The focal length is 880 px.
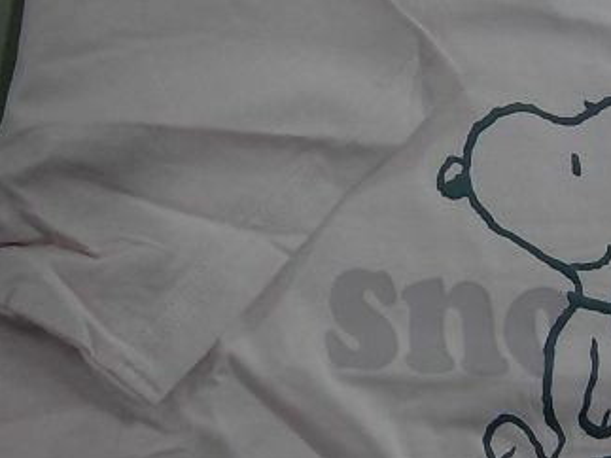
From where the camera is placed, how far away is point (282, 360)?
289 mm

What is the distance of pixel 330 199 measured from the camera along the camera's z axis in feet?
1.000

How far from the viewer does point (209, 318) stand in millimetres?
280

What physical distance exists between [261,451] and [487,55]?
169 mm

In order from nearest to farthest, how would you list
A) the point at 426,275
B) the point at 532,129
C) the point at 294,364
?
1. the point at 294,364
2. the point at 426,275
3. the point at 532,129

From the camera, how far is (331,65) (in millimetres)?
313

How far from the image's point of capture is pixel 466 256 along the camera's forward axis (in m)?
0.318

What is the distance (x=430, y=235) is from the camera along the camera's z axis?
0.315 metres

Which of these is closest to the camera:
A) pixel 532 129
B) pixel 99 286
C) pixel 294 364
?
pixel 99 286

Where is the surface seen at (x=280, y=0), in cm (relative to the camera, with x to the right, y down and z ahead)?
(-0.9, -8.1, 31.1)

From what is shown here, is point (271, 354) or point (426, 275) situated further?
point (426, 275)

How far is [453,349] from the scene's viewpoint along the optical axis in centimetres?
31.1

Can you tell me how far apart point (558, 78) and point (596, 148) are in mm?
31

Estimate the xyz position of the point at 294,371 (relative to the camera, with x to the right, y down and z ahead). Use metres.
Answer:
(-0.004, 0.047, 0.290)

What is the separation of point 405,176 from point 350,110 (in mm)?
31

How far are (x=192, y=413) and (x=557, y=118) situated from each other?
7.04 inches

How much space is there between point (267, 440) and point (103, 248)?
8.0cm

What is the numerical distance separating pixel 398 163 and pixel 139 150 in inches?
3.64

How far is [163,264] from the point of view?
0.279 meters

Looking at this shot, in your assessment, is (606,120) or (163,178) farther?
(606,120)

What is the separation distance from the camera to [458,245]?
0.318 m

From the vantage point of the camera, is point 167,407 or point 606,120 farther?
point 606,120

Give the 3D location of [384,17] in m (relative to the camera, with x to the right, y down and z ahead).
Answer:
(0.029, -0.078, 0.324)
